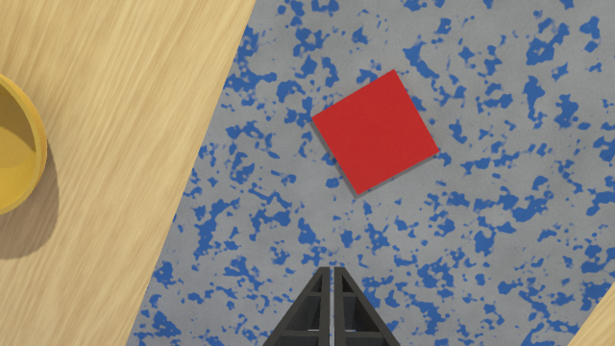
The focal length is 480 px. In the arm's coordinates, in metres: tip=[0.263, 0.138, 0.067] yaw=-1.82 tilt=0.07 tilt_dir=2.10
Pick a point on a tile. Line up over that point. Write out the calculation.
Tile: at (376, 133)
Where the gripper would land: (346, 146)
Offset right in the image ≈ 0.017 m
Offset up in the image ≈ 0.007 m
Image right, in the arm's axes = (cos(yaw), sin(yaw)) = (cos(-1.82), sin(-1.82)) = (-0.247, -0.969)
Image up, in the arm's axes = (-sin(yaw), cos(yaw)) = (0.969, -0.247)
Move = offset right * image right + offset up * image up = 0.017 * (-0.247, -0.969) + 0.007 * (0.969, -0.247) = (0.003, -0.018) m
Goal = tip + move = (0.263, 0.138) + (0.003, -0.018) = (0.266, 0.120) m
Distance to move = sqrt(0.003^2 + (-0.018)^2) = 0.018 m
Lined up already (within 0.02 m)? 0.018 < 0.02, so yes
